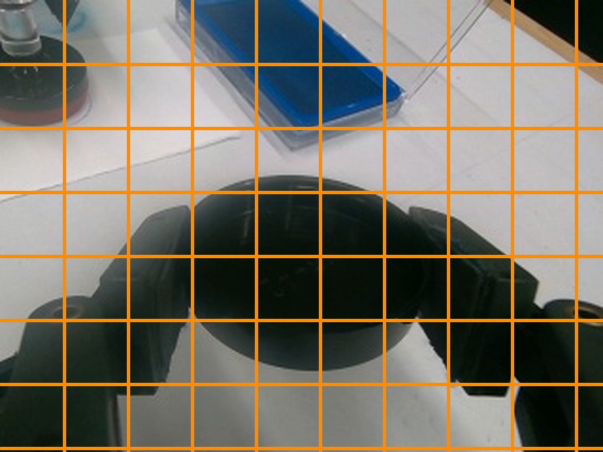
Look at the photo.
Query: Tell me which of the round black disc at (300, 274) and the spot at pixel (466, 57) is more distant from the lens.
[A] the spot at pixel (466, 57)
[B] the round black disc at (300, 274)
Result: A
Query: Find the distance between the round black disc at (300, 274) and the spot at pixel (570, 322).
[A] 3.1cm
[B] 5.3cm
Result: B
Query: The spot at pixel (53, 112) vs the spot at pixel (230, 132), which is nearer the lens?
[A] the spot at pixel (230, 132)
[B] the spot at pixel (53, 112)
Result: B
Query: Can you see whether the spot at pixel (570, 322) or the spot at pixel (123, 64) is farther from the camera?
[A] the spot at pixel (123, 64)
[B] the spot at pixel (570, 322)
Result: A
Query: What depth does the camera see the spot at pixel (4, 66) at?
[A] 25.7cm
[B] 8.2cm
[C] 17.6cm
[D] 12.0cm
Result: C
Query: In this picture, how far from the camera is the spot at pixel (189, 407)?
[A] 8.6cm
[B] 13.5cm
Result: B
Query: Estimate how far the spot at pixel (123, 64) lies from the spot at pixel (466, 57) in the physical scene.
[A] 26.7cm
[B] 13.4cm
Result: A
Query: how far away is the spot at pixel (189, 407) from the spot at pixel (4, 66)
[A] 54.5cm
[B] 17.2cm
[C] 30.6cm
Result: B
